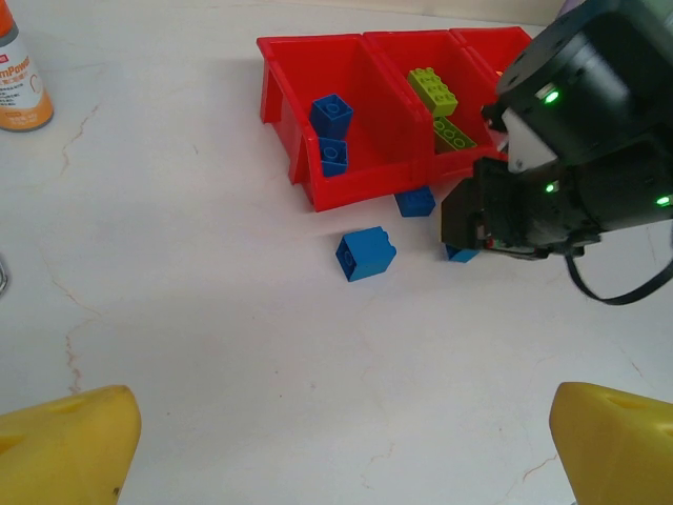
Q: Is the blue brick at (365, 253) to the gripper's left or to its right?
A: It's right for the blue brick at (365, 253).
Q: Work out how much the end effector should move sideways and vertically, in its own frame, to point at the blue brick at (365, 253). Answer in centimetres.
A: Move the gripper 2.1 centimetres right and 8.1 centimetres down.
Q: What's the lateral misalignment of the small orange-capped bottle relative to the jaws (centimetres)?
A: That's 27.9 centimetres left.
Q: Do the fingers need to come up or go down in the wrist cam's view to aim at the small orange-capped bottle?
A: Up from the camera's view.
